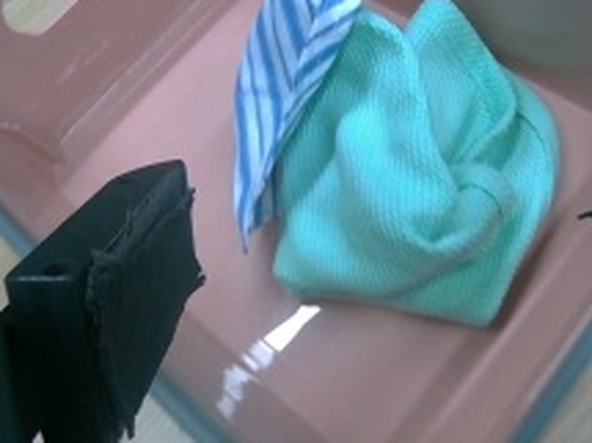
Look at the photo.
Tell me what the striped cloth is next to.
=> The striped cloth is next to a crumpled green cloth.
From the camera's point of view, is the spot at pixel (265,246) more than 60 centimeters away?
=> no
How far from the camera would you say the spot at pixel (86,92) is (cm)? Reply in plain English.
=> The spot at pixel (86,92) has a depth from the camera of 31.2 centimeters.
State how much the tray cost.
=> I can't tell the tray's price from the photo.
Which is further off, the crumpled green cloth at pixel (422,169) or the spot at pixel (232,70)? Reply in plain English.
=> Between the crumpled green cloth at pixel (422,169) and the spot at pixel (232,70), the one lying at greater depth is the spot at pixel (232,70).
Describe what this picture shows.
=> A black gripper finger reaches over a pinkish tray holding a crumpled turquoise-green cloth and a blue-and-white striped cloth.
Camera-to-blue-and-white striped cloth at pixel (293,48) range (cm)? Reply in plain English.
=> The blue-and-white striped cloth at pixel (293,48) is at a depth of 23.6 centimeters.
